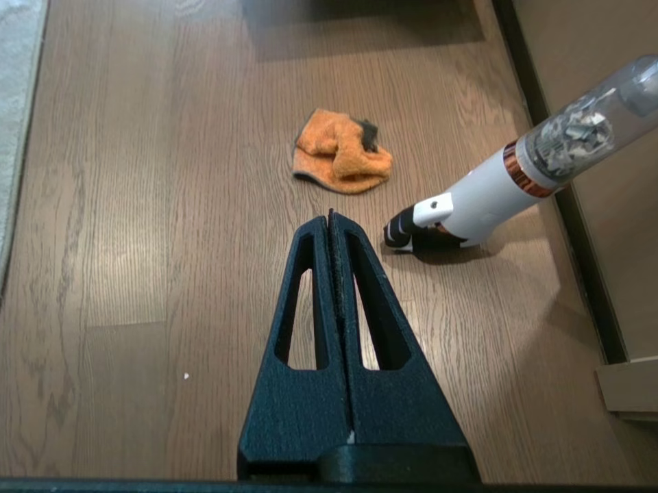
- Camera-to-cloth near x=338, y=155 range?
1) 33.1 cm
2) 15.4 cm
3) 71.0 cm
4) 7.2 cm
- 3
- Camera-to-point at x=153, y=463 range?
1) 58.2 cm
2) 38.0 cm
3) 16.2 cm
4) 24.8 cm
- 1
- Camera-to-point at x=100, y=254 range?
1) 117.4 cm
2) 23.2 cm
3) 68.3 cm
4) 39.8 cm
- 3
- Camera-to-point at x=446, y=316 range?
1) 103.0 cm
2) 67.1 cm
3) 157.9 cm
4) 242.2 cm
- 2
